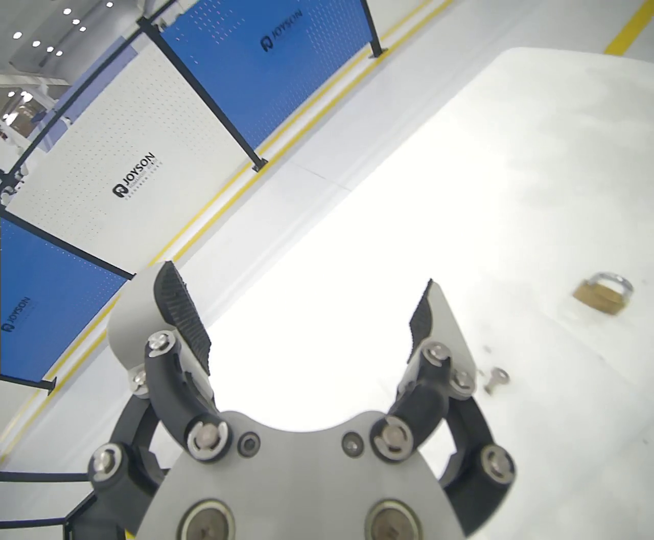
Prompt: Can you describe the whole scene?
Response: An open two-fingered gripper in grey and black reaches over a bright white tabletop, with a padlock and a small key lying to its right. Behind the table is a pale floor with yellow lines. Blue and white barrier panels with black frames stand along the floor at the upper left.

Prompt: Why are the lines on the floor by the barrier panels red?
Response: They aren't red; they're yellow.

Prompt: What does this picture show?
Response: A robot gripper is open over a white table that has a brass-coloured padlock and a small key on it.

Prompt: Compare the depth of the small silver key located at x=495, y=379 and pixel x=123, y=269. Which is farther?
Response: Pixel x=123, y=269

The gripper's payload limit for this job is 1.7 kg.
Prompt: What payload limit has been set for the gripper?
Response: 1.7 kg

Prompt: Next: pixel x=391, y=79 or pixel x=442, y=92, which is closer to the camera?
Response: Pixel x=442, y=92

